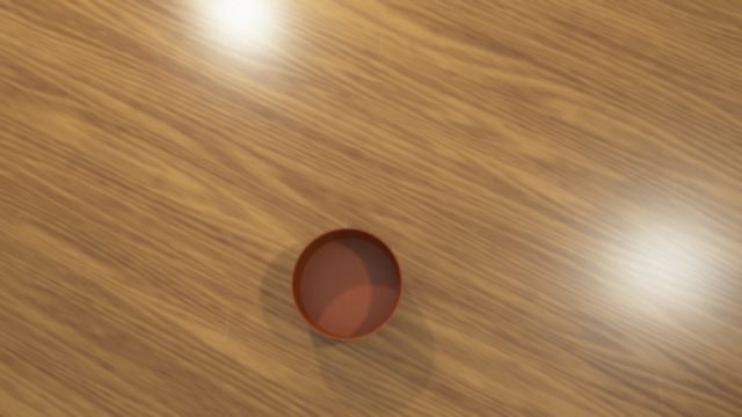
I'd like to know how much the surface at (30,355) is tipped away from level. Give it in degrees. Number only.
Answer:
0
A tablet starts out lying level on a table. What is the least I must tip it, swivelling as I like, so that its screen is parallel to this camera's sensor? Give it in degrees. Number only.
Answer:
13
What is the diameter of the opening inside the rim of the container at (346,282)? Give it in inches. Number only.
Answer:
3
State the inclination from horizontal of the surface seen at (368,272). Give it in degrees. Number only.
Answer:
0
